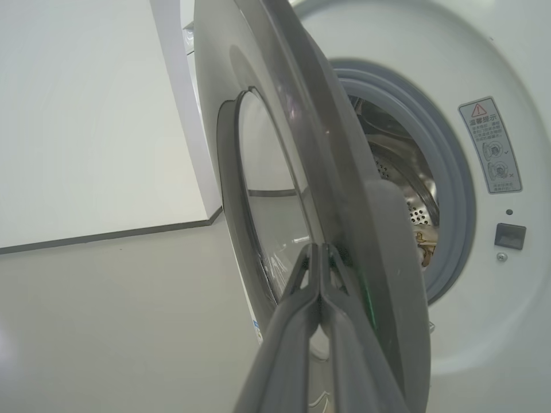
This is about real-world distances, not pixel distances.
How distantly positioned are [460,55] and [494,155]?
87mm

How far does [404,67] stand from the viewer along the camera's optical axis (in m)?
0.263

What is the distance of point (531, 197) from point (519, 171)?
0.024 m

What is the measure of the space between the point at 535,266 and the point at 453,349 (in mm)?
144

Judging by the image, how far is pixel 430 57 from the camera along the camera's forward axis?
24.0cm

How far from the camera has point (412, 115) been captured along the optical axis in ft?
0.849

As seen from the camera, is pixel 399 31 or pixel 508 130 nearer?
pixel 508 130

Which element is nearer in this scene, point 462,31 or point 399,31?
point 462,31

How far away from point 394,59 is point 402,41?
1.6cm

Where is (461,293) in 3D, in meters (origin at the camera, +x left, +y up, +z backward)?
(-0.202, -0.095, -0.279)

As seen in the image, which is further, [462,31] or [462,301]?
[462,301]

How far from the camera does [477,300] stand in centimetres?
26.6

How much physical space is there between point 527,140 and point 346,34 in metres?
0.201

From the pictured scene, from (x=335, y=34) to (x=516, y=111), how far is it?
0.196m

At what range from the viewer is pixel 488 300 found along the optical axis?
25.7 cm

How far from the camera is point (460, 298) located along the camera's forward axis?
28.1 centimetres

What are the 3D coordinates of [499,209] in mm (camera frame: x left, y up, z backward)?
(-199, -2, -230)

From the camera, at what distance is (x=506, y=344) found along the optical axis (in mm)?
246

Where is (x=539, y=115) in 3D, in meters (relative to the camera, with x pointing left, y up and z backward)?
(-0.193, 0.068, -0.186)

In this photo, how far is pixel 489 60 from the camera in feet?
0.674

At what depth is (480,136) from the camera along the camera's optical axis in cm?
22.7
